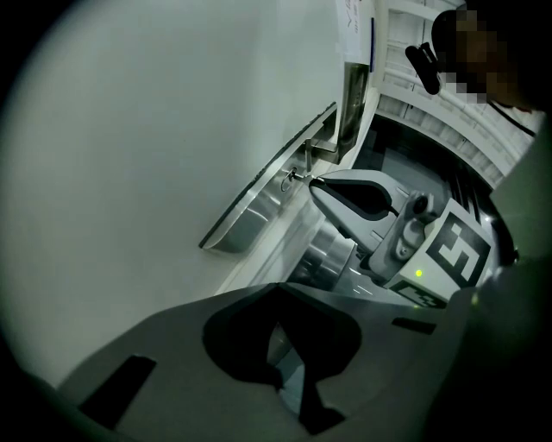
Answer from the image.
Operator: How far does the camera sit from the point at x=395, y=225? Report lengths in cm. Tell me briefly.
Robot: The camera is separated from the point at x=395, y=225 by 10.6 cm.
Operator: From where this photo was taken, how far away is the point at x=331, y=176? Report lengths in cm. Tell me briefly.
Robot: The point at x=331, y=176 appears at a camera distance of 14.6 cm.
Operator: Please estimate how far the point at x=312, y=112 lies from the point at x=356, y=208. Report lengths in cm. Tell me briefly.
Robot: distance from the point at x=312, y=112 to the point at x=356, y=208 is roughly 15.7 cm
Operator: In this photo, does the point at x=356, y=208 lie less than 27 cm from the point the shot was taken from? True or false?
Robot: true
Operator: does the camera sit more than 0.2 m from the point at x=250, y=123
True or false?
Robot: false
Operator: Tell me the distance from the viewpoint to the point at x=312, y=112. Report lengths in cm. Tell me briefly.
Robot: The depth of the point at x=312, y=112 is 15.9 cm.
